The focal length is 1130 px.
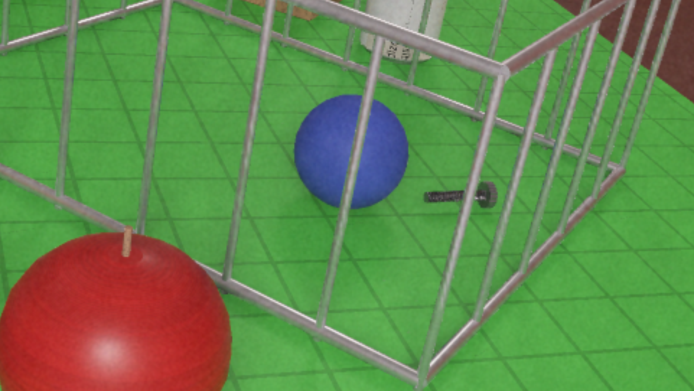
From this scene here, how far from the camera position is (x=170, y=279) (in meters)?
0.358

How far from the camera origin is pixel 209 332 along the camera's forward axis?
360 millimetres

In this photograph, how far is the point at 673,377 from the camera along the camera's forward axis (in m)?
0.487

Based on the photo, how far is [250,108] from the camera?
43.9 centimetres

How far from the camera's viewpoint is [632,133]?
64.4 centimetres

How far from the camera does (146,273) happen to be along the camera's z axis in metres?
0.356

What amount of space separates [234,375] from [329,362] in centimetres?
4.1

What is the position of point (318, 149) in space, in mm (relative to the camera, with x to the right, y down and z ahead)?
(-14, -22, 534)

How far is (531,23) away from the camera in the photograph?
2.907 feet

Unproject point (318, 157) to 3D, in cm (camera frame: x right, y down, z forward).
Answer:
(-1.4, -1.8, 53.4)

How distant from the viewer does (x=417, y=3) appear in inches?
28.84

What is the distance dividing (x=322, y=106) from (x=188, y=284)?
0.661ft

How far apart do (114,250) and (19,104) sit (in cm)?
26.7

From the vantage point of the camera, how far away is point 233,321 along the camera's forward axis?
0.464 metres

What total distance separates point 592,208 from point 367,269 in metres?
0.153

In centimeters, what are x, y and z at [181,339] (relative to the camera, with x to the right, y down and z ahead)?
(-5.1, 4.5, 35.0)
